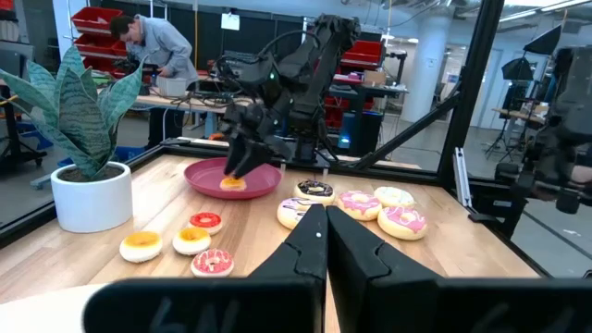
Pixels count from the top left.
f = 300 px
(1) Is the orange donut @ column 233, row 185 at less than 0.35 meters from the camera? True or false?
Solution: false
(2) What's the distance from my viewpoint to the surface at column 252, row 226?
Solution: 0.48 meters
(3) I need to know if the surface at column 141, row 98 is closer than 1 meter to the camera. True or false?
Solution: false
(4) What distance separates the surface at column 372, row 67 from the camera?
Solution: 3.39 meters
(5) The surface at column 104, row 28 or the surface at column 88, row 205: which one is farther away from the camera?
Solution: the surface at column 104, row 28
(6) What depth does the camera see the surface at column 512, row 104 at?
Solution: 4.03 meters
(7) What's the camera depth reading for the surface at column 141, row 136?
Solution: 3.34 meters
